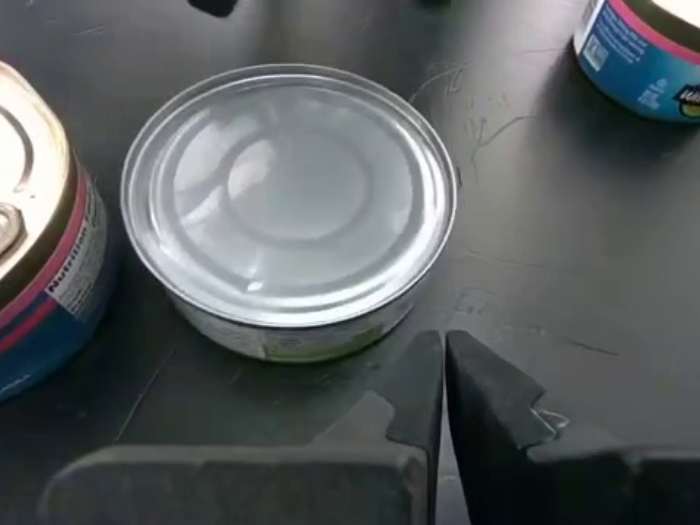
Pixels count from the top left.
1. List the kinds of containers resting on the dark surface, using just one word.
Cans
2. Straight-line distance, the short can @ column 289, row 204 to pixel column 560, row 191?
10.4 centimetres
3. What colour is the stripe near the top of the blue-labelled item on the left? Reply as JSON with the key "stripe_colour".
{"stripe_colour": "pink"}
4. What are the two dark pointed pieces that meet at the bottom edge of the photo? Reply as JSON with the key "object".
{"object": "gripper fingers"}
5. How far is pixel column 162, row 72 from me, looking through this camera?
18.1 centimetres
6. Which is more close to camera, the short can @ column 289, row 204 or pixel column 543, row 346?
the short can @ column 289, row 204
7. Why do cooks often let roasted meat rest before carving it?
Resting helps the meat hold on to its juices when it is cut.
